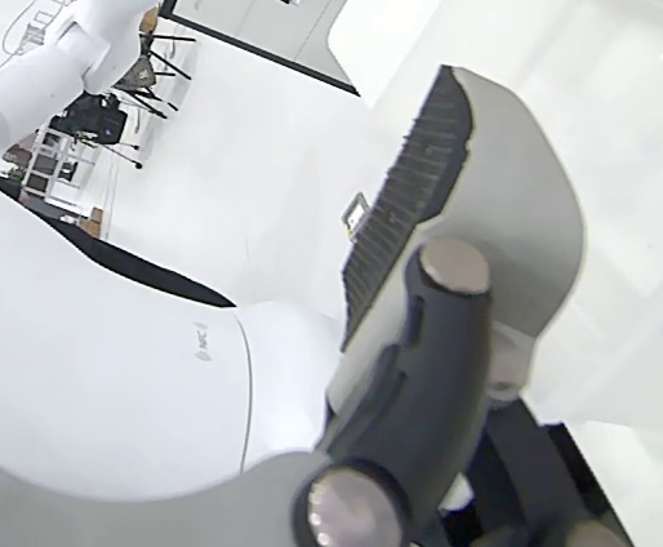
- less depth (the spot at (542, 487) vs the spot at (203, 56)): the spot at (542, 487)
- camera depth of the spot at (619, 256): 45.7cm
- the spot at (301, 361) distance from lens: 53.1cm
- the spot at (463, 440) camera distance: 7.6cm
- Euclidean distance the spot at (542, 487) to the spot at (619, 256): 38.8cm
